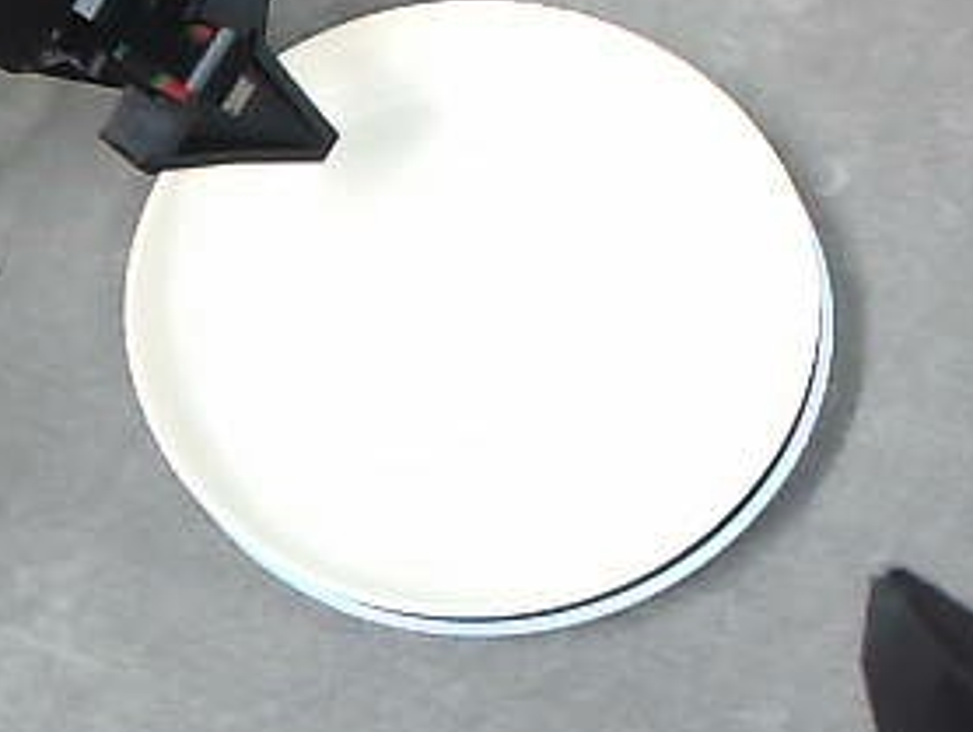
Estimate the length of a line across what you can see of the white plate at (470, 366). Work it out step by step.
True size ≈ 20.3 cm
Edge pixels: (250, 555), (715, 89)
Size in pixels = √((715 − 250)² + (555 − 89)²) = 658 px
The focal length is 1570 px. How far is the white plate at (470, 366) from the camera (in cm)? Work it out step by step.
Depth = focal length × true size ÷ size in pixels = 1570 × 20.3 ÷ 658 = 48.4 cm
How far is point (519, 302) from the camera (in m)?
0.49
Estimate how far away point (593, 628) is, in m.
0.43
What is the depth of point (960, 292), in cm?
47.4
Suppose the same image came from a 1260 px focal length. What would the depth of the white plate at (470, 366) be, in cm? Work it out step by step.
Depth = focal length × true size ÷ size in pixels = 1260 × 20.3 ÷ 658 = 38.9 cm
